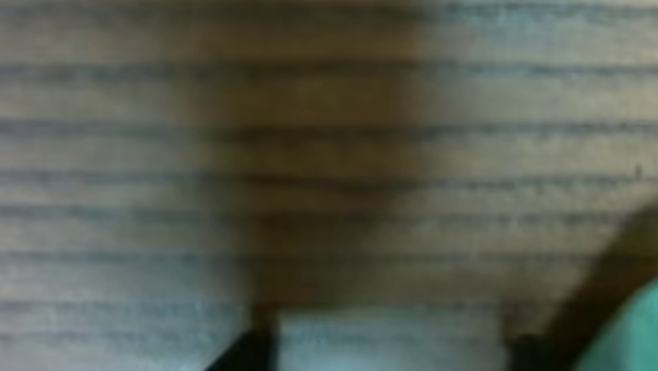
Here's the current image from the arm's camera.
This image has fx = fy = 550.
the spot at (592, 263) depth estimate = 9.5 centimetres.
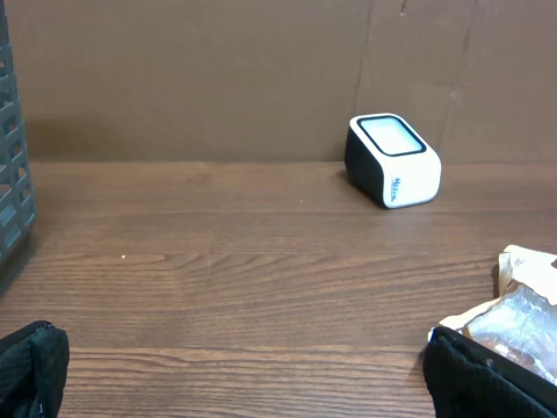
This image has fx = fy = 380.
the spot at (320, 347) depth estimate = 30.0 centimetres.
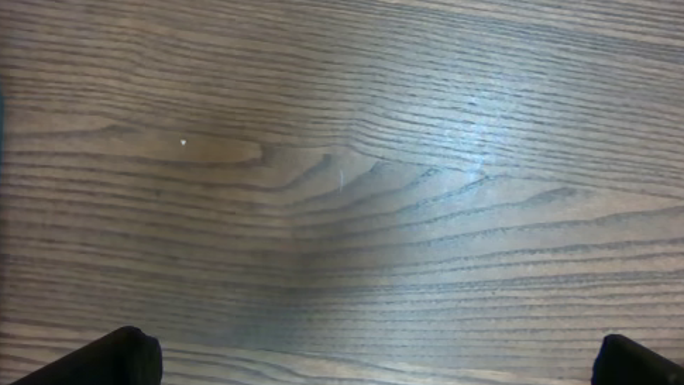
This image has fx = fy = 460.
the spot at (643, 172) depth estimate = 26.2 centimetres.
